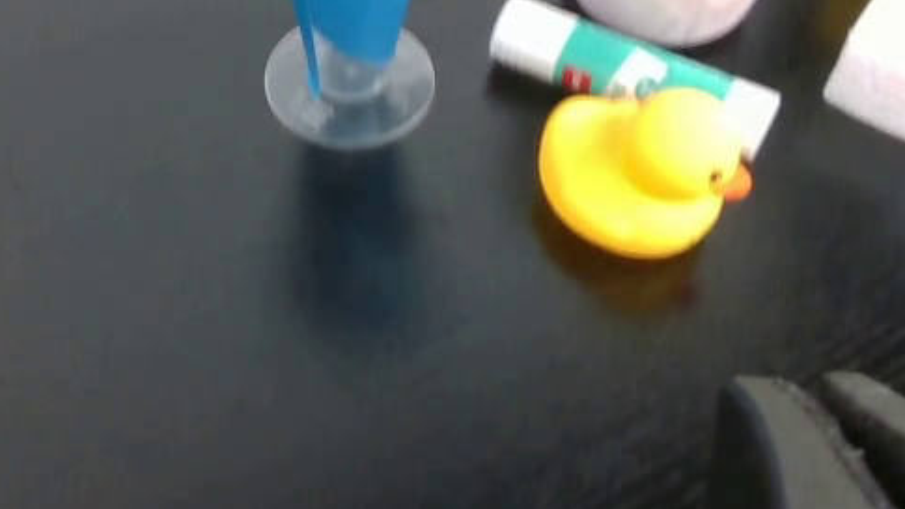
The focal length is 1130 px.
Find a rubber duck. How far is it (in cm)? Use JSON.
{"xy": [637, 172], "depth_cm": 28.8}
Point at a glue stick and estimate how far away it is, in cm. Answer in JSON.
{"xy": [629, 66], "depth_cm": 32.4}
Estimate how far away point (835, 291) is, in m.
0.299
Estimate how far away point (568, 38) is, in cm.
33.1
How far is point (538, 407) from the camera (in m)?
0.276
